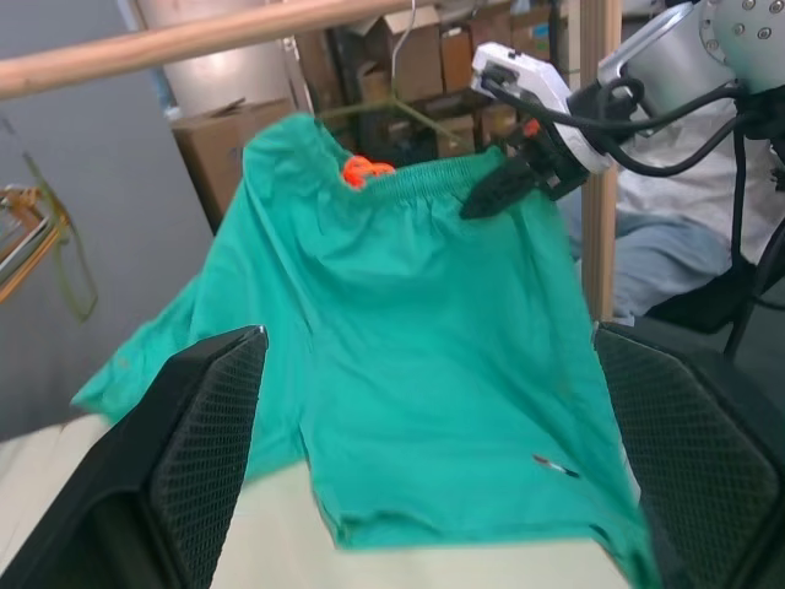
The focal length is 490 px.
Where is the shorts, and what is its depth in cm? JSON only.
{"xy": [417, 355], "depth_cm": 43.7}
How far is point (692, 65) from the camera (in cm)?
28.0
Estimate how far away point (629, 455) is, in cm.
9.3
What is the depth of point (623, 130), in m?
0.289
